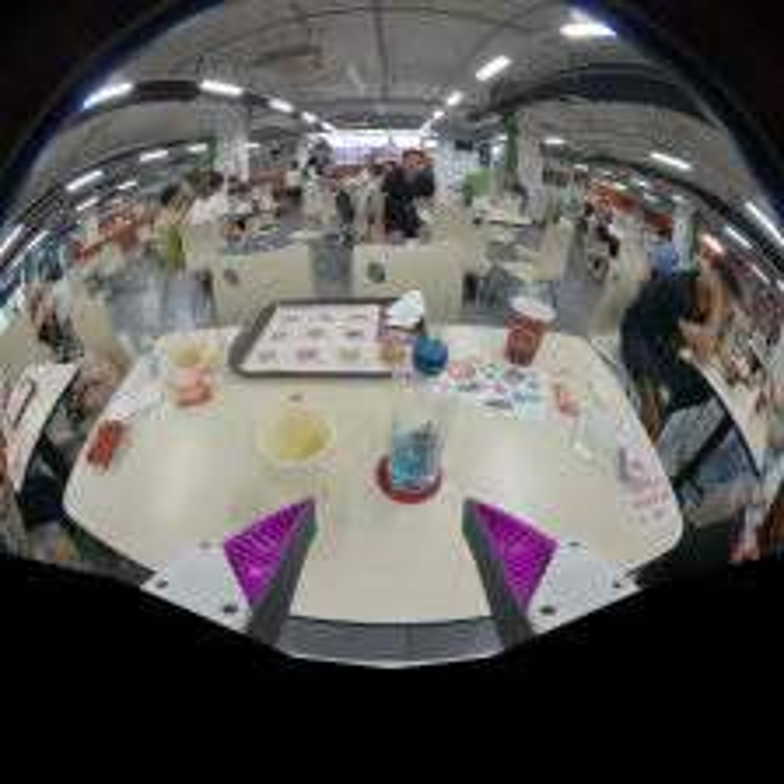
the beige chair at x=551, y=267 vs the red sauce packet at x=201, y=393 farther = beige chair
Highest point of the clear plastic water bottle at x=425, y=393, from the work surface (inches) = 8.6
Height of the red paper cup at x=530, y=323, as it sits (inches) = 4.9
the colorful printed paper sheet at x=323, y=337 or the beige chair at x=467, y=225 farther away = beige chair
